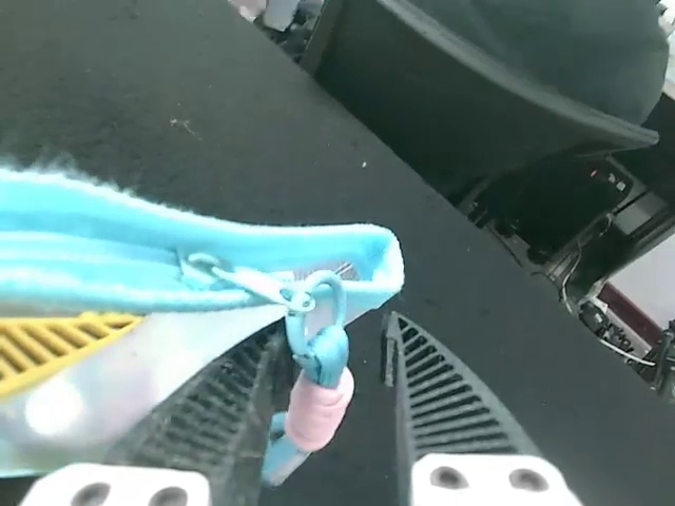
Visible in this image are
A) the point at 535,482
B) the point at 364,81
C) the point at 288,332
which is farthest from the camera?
the point at 364,81

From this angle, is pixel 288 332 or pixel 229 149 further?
pixel 229 149

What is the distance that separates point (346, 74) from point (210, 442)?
598mm

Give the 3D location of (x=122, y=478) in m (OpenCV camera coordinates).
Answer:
(-0.032, 0.035, 0.073)

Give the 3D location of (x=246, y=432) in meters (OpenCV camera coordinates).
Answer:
(-0.016, 0.035, 0.090)

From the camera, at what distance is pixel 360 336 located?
0.358 meters

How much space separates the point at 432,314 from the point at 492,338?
56mm

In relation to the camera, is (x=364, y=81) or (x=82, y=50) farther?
(x=364, y=81)

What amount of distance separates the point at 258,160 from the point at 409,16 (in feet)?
0.852

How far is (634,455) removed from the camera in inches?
15.15

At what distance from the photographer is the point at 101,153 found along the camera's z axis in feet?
1.239

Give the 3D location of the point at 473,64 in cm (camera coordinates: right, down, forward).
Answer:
(15.9, -20.4, 53.8)

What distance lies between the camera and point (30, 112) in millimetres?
376

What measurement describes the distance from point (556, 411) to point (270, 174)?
0.310m

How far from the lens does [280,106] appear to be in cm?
49.3

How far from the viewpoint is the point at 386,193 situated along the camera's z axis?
47.0 cm

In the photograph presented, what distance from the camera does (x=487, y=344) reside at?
15.74 inches

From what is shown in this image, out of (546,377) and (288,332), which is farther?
(546,377)

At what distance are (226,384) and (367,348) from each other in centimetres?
26.2

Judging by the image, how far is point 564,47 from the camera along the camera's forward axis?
548 millimetres

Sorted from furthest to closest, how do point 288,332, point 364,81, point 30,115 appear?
point 364,81
point 30,115
point 288,332

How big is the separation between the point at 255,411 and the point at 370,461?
0.237 meters

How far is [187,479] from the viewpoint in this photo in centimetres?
7.4
